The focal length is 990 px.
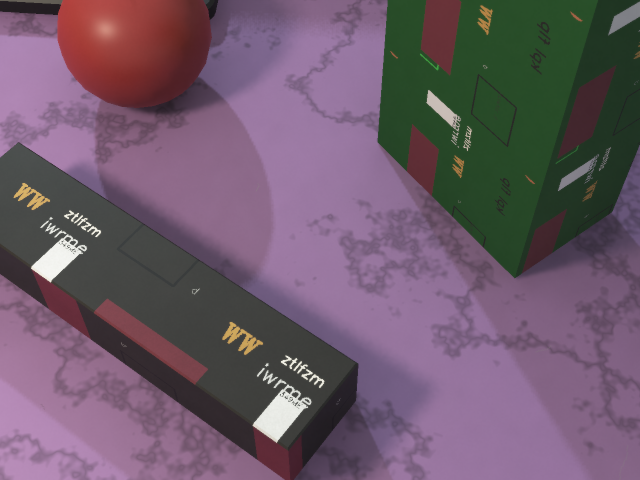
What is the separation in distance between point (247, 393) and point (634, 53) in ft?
0.635

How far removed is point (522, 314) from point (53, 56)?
28.5cm

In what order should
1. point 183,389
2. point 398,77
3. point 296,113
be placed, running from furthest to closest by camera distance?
point 296,113 > point 398,77 > point 183,389

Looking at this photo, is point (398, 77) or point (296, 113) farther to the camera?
point (296, 113)

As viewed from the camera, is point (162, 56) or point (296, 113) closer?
point (162, 56)

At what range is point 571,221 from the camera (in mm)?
451

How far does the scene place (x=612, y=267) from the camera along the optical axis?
1.513ft

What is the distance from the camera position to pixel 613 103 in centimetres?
38.6

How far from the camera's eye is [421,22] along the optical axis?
413mm

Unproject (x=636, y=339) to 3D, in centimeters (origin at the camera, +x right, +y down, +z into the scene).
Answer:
(14.0, 4.4, 44.0)

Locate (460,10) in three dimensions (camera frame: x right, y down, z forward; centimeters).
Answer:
(5.4, -8.9, 38.5)

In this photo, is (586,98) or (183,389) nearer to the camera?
(586,98)

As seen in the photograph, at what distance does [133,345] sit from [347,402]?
9.1cm

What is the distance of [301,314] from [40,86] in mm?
197

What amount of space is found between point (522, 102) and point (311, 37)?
0.193 metres

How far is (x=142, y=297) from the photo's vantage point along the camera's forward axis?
1.348ft

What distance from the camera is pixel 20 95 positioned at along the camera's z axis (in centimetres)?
52.3

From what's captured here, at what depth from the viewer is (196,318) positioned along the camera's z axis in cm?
40.5

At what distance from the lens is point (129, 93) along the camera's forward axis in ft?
1.579

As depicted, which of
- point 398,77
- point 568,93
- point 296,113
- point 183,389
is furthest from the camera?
point 296,113

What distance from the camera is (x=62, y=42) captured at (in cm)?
48.1

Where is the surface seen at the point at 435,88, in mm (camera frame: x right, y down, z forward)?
(50, -65, 430)

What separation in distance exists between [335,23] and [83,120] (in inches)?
5.85
